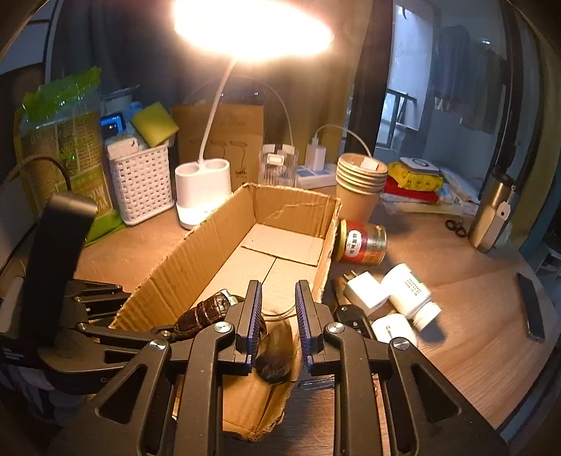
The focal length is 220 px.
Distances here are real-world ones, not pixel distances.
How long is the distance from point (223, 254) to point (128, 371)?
207 millimetres

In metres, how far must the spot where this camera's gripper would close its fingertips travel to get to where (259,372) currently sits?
0.084

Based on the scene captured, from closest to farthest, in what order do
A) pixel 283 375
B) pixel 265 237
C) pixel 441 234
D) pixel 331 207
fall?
pixel 283 375, pixel 331 207, pixel 265 237, pixel 441 234

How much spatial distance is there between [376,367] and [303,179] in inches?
15.52

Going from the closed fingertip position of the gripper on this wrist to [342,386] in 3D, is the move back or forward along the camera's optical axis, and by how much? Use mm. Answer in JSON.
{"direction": "back", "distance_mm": 79}

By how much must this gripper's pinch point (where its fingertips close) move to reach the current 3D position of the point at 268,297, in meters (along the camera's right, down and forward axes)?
(-0.010, 0.036, 0.093)

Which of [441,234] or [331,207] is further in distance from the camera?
[441,234]

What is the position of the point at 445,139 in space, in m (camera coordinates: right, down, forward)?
(1.792, -0.957, 1.641)

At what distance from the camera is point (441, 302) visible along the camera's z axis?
0.714ft

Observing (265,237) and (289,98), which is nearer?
(265,237)

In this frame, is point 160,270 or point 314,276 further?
point 314,276

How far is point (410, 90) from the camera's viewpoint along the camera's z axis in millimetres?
1631

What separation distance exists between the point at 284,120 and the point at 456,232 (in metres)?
0.441

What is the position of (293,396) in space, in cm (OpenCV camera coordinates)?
(1.3, 14.0, 14.2)

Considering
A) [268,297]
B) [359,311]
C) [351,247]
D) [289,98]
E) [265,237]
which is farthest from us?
[289,98]

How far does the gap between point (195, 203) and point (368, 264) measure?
0.273m

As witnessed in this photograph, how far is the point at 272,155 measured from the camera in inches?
11.60

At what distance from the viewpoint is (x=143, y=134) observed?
9.92 inches

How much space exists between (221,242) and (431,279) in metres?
0.296

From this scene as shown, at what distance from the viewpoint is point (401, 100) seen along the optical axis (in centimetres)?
172.0

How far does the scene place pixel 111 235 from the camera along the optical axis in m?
0.276

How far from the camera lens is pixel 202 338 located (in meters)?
0.071

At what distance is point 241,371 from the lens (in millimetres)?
65

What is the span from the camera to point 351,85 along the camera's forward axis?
0.365m

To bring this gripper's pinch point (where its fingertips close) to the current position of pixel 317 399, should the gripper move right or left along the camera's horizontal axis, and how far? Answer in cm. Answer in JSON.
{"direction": "right", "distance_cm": 3.3}

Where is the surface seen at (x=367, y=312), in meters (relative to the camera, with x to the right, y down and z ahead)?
(0.096, 0.087, 0.202)

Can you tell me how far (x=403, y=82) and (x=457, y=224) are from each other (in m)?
2.284
